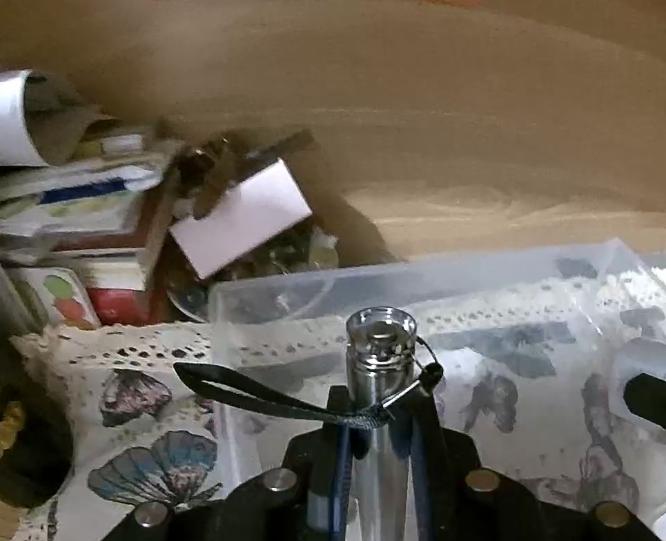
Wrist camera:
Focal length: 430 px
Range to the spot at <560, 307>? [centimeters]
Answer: 28.6 centimeters
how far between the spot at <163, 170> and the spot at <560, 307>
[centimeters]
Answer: 27.9 centimeters
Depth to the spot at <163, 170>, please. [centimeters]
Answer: 17.7 centimeters
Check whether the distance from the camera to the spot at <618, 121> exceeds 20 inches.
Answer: no
